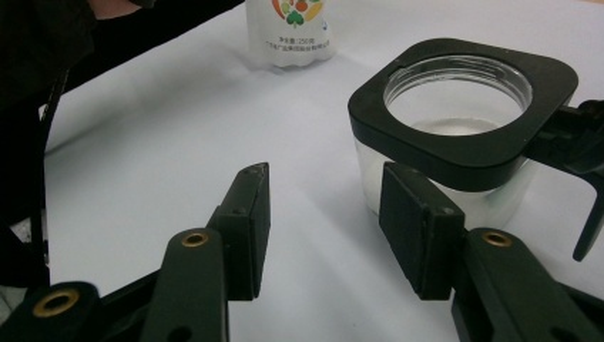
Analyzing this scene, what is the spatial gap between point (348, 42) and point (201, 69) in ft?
0.593

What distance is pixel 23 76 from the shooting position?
0.905 ft

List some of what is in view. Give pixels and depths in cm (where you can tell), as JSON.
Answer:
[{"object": "pouch", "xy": [292, 33], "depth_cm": 30.1}, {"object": "clear jar", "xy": [456, 130]}]

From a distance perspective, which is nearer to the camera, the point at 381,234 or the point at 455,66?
the point at 455,66

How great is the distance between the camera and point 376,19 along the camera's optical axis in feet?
1.186

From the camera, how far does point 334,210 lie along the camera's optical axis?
205mm

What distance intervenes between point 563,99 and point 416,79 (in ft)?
0.201

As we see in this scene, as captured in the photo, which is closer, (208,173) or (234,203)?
(234,203)

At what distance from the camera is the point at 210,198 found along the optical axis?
9.39 inches

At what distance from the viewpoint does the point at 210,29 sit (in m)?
0.460

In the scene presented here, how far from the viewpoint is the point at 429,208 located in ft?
0.247

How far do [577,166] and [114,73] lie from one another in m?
0.512

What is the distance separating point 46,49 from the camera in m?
0.277

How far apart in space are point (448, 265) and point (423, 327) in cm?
9.2

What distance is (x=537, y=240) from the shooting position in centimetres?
16.1

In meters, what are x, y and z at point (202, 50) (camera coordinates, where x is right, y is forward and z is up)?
(-0.133, 0.418, 0.165)

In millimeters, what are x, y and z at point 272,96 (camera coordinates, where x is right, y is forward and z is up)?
(-28, 308, 75)

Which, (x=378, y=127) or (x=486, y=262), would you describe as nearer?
(x=486, y=262)
